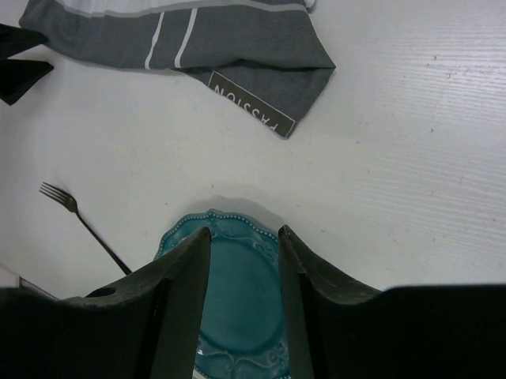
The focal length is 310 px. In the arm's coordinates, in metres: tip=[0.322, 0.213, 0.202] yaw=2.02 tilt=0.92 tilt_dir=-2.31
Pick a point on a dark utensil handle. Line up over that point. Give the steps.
Dark utensil handle: at (115, 257)
Going straight down, the gripper lands at: (327, 204)
Offset right in the image ~ -0.300 m
Offset up in the image ~ -0.082 m
Image right, in the arm's axes = (cos(yaw), sin(yaw)) = (cos(2.02), sin(2.02)) = (-0.434, 0.901)
Image up, in the arm's axes = (-sin(yaw), cos(yaw)) = (-0.901, -0.434)
Move = offset right * image right + offset up * image up = -0.300 * (-0.434, 0.901) + (-0.082) * (-0.901, -0.434) = (0.204, -0.235) m
Goal = tip + move = (0.322, 0.213) + (0.204, -0.235) = (0.526, -0.022) m
Length of the move = sqrt(0.204**2 + (-0.235)**2) = 0.311 m
Lined up already (within 0.02 m)? 0.311 >= 0.02, so no
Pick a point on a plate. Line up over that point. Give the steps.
Plate: at (243, 345)
Going straight down, the gripper lands at: (327, 204)
Offset right in the image ~ -0.097 m
Offset up in the image ~ -0.164 m
Image right, in the arm's axes = (cos(yaw), sin(yaw)) = (cos(2.02), sin(2.02)) = (-0.434, 0.901)
Image up, in the arm's axes = (-sin(yaw), cos(yaw)) = (-0.901, -0.434)
Move = offset right * image right + offset up * image up = -0.097 * (-0.434, 0.901) + (-0.164) * (-0.901, -0.434) = (0.190, -0.016) m
Goal = tip + move = (0.322, 0.213) + (0.190, -0.016) = (0.512, 0.197) m
Length of the move = sqrt(0.190**2 + (-0.016)**2) = 0.191 m
Lined up already (within 0.02 m)? 0.191 >= 0.02, so no
